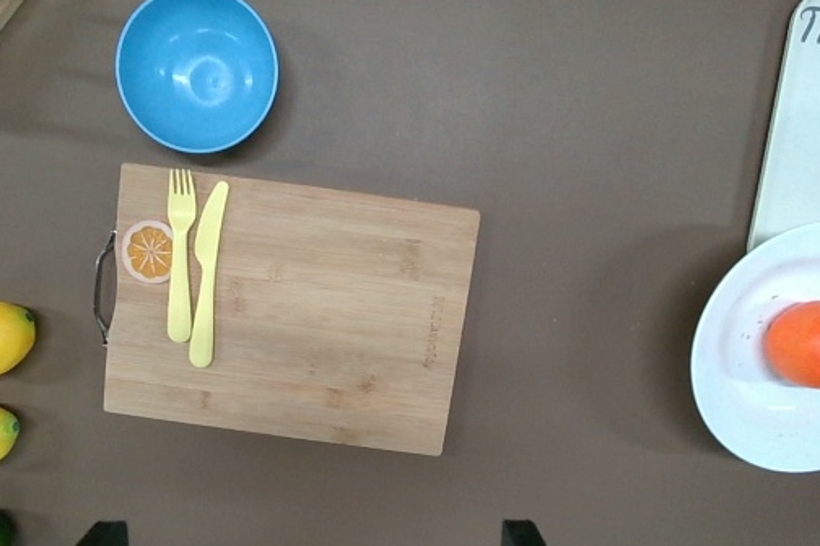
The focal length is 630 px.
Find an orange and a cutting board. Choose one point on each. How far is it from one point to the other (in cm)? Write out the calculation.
Orange: pixel (815, 342), depth ≈ 54.7 cm
Cutting board: pixel (342, 285), depth ≈ 57.9 cm
Difference in the image plane ≈ 41.8 cm
Depth difference = 57.9 − 54.7 = 3.2 cm
Distance = √(difference in the image plane² + depth difference²) = √(41.8² + 3.2²) = 41.9 cm
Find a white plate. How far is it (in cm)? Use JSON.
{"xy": [780, 426], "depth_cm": 61.0}
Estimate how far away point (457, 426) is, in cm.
61.4
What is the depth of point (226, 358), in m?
0.591
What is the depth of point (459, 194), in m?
0.581
